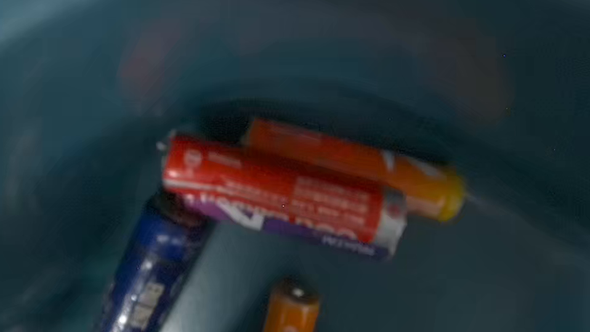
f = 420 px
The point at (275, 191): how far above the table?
About 16 mm
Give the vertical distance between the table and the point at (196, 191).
About 16 mm
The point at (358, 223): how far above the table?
About 17 mm
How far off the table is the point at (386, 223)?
About 17 mm
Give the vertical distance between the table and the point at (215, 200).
About 16 mm
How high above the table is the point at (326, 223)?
About 16 mm
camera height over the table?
About 88 mm
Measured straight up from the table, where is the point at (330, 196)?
About 16 mm
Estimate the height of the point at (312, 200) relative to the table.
About 16 mm
